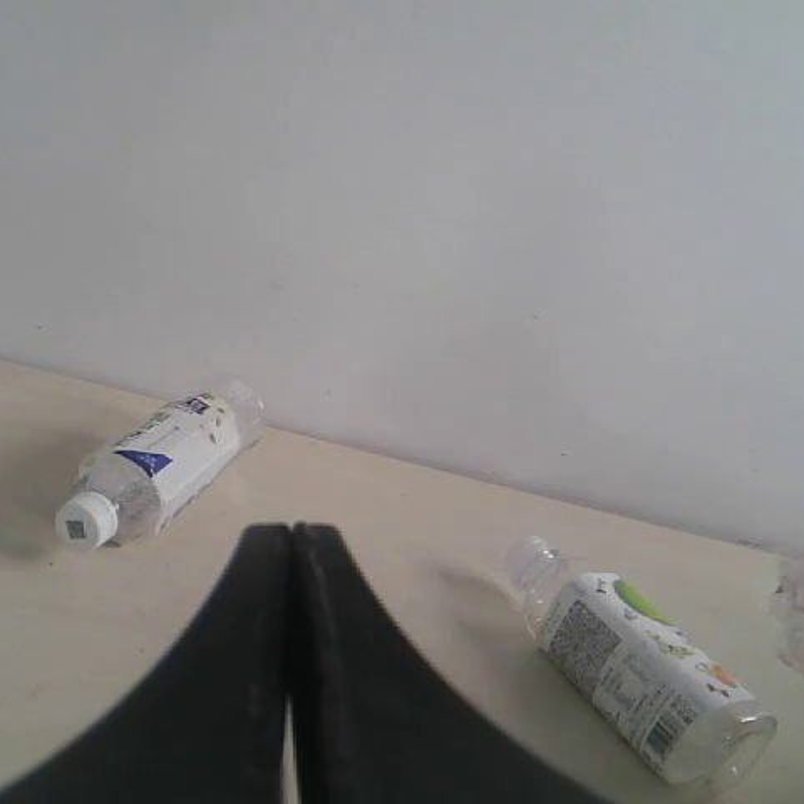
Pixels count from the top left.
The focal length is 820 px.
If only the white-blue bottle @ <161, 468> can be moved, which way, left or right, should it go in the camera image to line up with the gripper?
right

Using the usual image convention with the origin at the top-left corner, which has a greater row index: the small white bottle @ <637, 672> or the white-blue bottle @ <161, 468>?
the small white bottle

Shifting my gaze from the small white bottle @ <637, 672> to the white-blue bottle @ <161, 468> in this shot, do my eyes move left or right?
left

